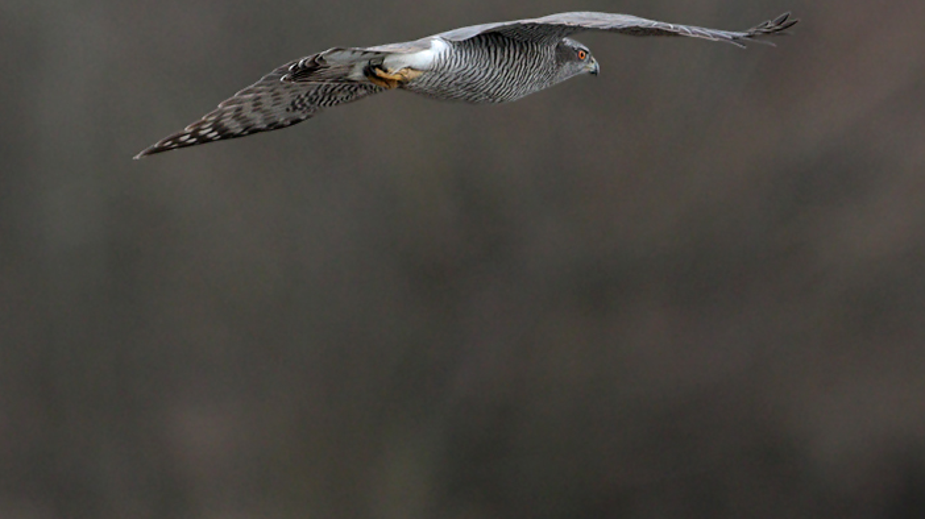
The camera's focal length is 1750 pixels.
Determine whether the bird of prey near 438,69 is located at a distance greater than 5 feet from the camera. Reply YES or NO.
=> YES
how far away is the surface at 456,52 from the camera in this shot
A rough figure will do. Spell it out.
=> seven feet
